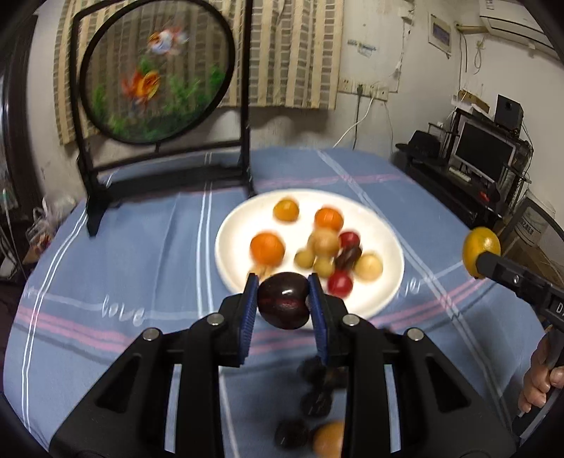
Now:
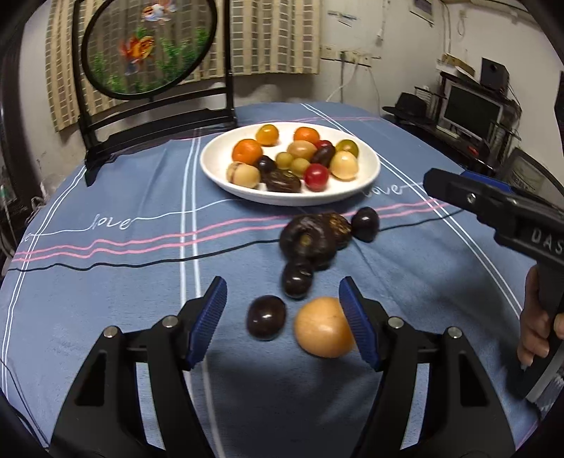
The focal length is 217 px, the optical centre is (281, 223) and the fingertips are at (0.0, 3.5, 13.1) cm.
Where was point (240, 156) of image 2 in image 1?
[260, 254]
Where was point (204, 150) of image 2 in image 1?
[219, 233]
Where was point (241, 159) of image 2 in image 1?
[261, 257]
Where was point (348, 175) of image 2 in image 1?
[372, 276]
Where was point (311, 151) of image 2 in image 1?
[335, 246]
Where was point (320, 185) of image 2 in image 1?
[343, 296]
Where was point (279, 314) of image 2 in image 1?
[303, 438]
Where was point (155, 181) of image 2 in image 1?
[166, 260]
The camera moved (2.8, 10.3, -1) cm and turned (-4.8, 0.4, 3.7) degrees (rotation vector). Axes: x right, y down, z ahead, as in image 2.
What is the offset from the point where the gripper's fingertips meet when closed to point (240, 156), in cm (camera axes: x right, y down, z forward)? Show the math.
Same point in image 1: (260, 254)
Lens distortion: small
With the camera's turn undone = (260, 254) rotated by (4.8, -0.4, -3.7) degrees = (260, 237)
Disparity in y = 237 - 156 = 81 px
Pixels from centre = 237 - 223 = 14 px
Depth = (focal length * move down - pixels from centre * move ahead) / disparity = (217 * 10.3 - 14 * (-1)) / 81 = (2235.1 - (-14)) / 81 = 2249.1 / 81 = 27.8 cm
Right of the camera ≈ -5.5 cm
Down from the camera ≈ -9.0 cm
From the fingertips = (right, down, depth) - fingertips = (-5.5, -9.0, 27.8) - (0.0, 3.5, 13.1) = (-5.5, -12.5, 14.7) cm
Between the fingers? no
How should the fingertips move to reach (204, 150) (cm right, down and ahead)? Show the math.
Same point in image 1: (219, 233)
Lens distortion: too large to triangulate
Depth by eye ≈ 28.8 cm
Right of the camera ≈ -11.2 cm
Down from the camera ≈ -10.6 cm
From the fingertips = (right, down, depth) - fingertips = (-11.2, -10.6, 28.8) - (0.0, 3.5, 13.1) = (-11.2, -14.1, 15.7) cm
Between the fingers? no
